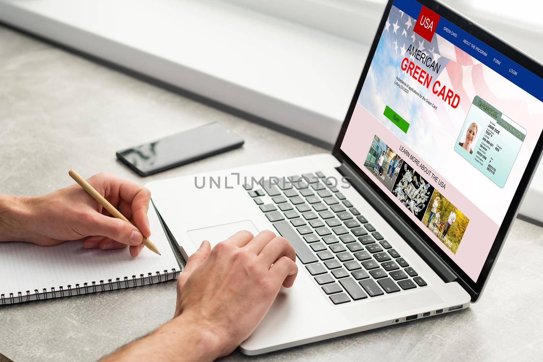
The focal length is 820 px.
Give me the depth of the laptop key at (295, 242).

~92 cm

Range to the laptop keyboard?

~92 cm

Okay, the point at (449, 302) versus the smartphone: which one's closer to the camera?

the point at (449, 302)

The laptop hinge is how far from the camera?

~95 cm

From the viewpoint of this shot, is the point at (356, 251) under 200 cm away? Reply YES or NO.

YES

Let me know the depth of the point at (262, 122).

~122 cm

